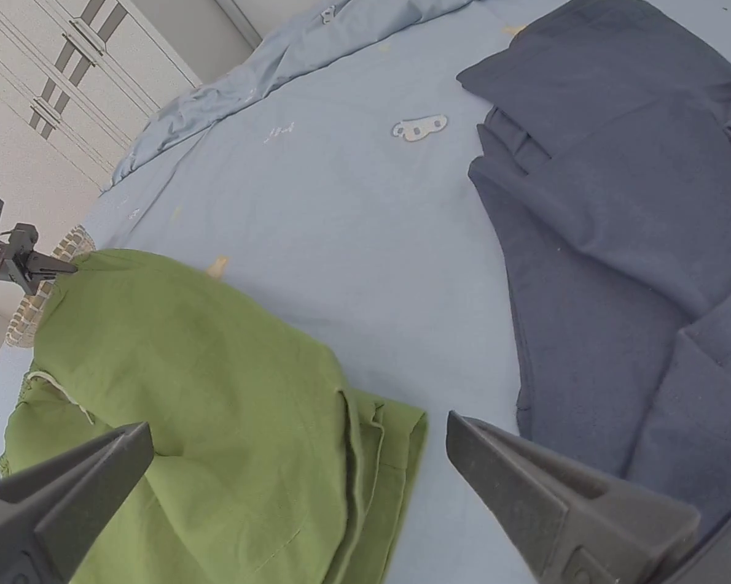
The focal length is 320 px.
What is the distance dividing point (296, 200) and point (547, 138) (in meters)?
0.213

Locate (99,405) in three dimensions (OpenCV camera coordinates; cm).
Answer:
(-18.9, 8.9, 17.5)

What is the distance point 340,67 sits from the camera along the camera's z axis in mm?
461

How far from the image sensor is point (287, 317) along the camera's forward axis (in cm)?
21.2

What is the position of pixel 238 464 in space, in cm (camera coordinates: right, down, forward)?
(-5.8, 8.5, 13.6)

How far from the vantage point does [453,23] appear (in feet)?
1.250

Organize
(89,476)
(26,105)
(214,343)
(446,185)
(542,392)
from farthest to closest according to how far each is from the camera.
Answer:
(26,105)
(446,185)
(214,343)
(542,392)
(89,476)

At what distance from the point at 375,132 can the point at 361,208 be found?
107 mm

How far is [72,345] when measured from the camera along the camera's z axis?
225mm

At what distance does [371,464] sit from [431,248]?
12.6cm

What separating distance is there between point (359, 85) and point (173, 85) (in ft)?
4.186

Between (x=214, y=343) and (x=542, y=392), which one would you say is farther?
(x=214, y=343)

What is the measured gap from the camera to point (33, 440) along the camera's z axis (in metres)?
0.210

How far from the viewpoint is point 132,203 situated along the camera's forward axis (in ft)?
1.975

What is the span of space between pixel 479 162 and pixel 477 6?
1.401 feet

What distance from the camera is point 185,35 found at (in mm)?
970

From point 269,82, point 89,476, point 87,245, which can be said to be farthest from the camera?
point 269,82

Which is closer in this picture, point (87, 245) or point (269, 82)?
point (87, 245)

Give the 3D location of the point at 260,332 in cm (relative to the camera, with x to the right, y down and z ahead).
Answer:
(-5.8, 2.3, 17.0)

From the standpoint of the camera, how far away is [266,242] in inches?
10.68

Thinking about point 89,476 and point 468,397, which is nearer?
point 89,476

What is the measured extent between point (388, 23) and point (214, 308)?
0.548 m

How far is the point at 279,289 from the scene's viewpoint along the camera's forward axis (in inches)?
9.11
